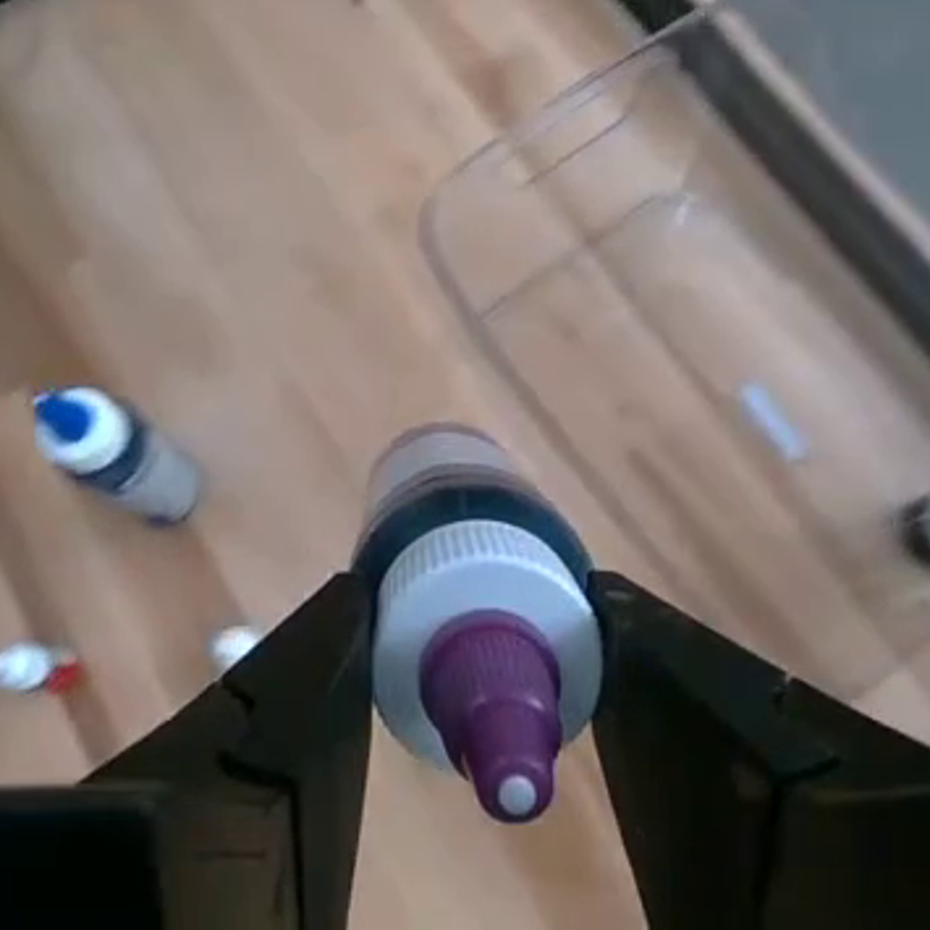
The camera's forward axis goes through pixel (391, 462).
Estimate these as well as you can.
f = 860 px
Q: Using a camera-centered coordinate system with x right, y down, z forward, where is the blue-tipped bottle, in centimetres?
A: (-10.8, -0.8, 29.6)
